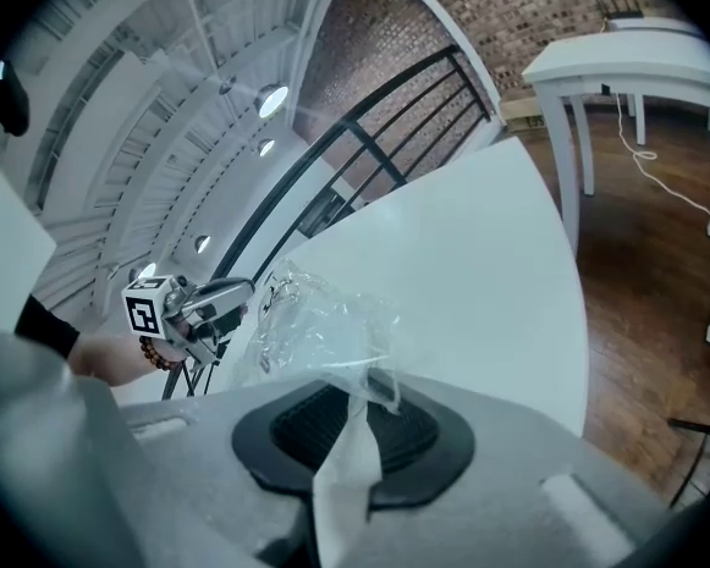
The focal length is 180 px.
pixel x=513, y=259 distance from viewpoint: 0.09 m
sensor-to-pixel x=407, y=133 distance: 2.48 m
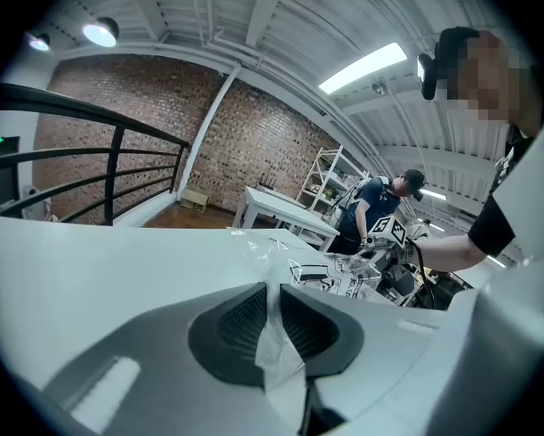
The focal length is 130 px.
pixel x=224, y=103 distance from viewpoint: 1.83 m
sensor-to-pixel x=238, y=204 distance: 2.58 m
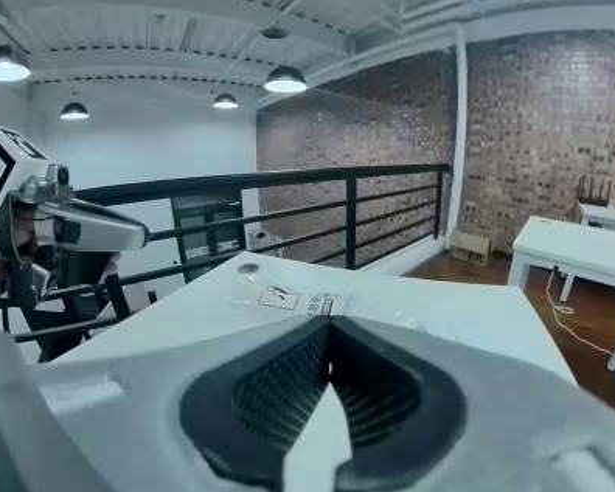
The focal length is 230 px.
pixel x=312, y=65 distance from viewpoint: 3.71 m
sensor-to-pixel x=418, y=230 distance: 2.84 m
